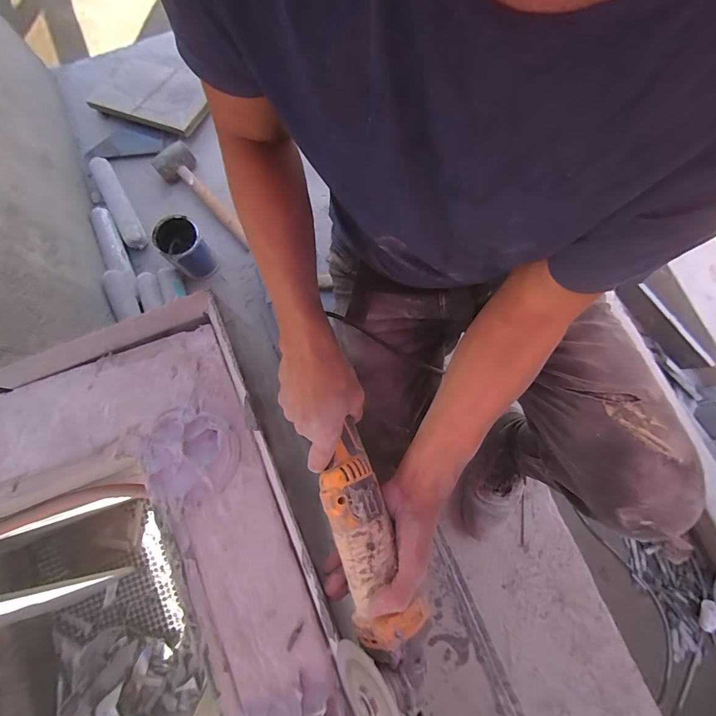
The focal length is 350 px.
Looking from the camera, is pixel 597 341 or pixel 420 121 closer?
pixel 420 121

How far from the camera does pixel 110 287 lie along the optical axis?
821mm

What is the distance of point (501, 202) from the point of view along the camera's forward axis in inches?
9.95

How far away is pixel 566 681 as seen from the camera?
2.464 ft

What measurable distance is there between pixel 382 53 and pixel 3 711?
79.83 inches

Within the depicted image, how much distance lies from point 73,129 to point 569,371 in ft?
4.34

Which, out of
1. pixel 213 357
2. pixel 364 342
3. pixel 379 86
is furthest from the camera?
pixel 364 342

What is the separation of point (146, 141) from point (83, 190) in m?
0.21

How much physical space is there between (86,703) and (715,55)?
6.855ft

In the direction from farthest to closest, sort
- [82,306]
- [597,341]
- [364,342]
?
[82,306] → [364,342] → [597,341]

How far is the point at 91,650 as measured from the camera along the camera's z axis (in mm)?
1381

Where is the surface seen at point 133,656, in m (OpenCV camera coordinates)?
(-0.866, 1.153, 1.363)

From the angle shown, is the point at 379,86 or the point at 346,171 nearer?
the point at 379,86

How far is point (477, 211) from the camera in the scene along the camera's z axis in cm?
27.0

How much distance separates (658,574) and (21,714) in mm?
2514

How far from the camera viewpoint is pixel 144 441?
429mm

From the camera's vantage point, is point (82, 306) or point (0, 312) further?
point (82, 306)

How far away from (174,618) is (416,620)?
1.58 meters

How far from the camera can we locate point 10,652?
1244mm

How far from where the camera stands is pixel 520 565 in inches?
30.98

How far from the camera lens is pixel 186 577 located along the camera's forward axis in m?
0.40

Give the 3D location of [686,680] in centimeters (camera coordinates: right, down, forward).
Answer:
(137.5, 135.1, 147.1)

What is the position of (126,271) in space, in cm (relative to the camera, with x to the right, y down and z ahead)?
(-55.5, -20.7, 84.7)
